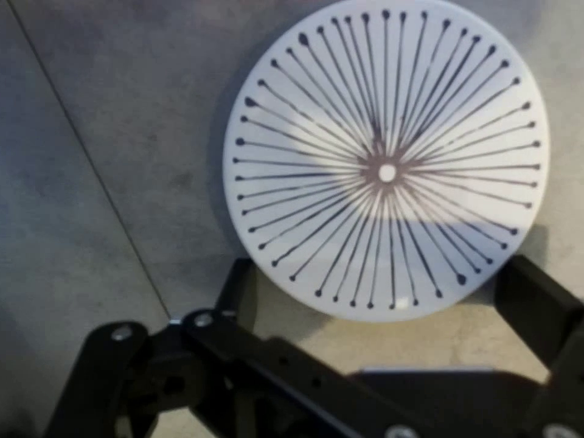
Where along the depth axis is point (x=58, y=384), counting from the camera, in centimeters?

16.6 centimeters

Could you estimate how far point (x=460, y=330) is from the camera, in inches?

6.4 inches

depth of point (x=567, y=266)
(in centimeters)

15.8 centimeters

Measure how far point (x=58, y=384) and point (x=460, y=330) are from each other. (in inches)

5.9 inches

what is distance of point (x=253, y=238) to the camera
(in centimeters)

14.7 centimeters

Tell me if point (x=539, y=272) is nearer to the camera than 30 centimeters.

yes

